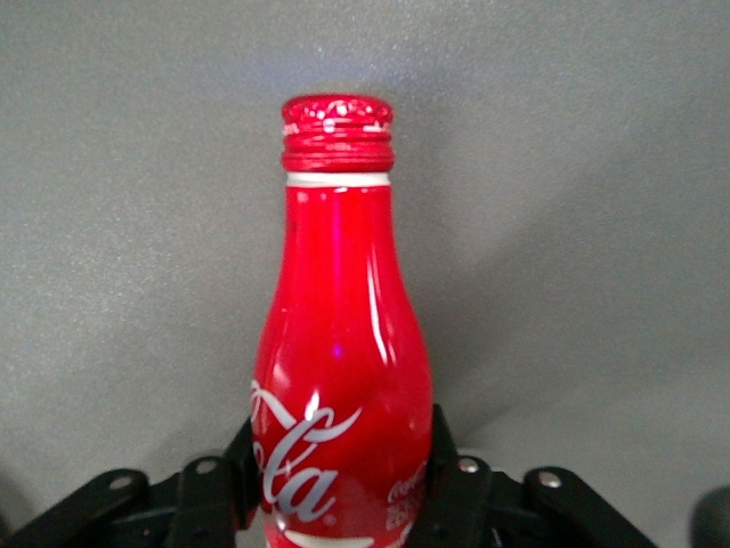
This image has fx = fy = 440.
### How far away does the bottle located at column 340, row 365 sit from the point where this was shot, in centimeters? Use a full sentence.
The range from the camera to the bottle located at column 340, row 365 is 10.5 cm.

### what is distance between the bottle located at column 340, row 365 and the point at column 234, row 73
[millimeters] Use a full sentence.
distance from the bottle located at column 340, row 365 to the point at column 234, row 73 is roughly 89 mm

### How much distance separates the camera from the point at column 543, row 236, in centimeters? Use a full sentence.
The distance from the camera to the point at column 543, row 236 is 13.9 cm.

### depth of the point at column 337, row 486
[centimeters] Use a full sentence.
The estimated depth of the point at column 337, row 486 from the camera is 10.7 cm.

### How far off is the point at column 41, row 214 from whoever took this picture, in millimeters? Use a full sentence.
The point at column 41, row 214 appears at a camera distance of 135 mm.

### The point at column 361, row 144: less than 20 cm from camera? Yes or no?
yes

